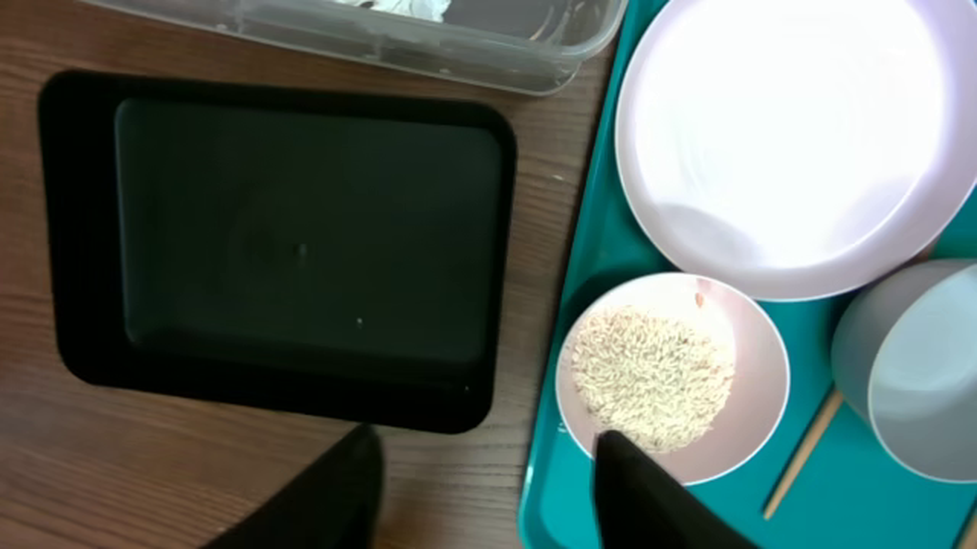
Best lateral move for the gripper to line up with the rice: right.
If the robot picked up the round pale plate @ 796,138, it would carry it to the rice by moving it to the left in the frame.
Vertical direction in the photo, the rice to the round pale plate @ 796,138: up.
